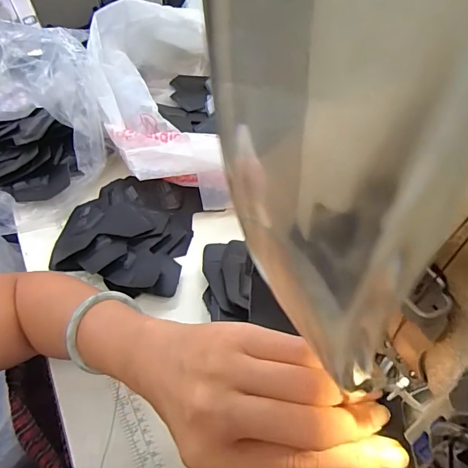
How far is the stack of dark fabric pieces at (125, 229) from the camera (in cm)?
51.9
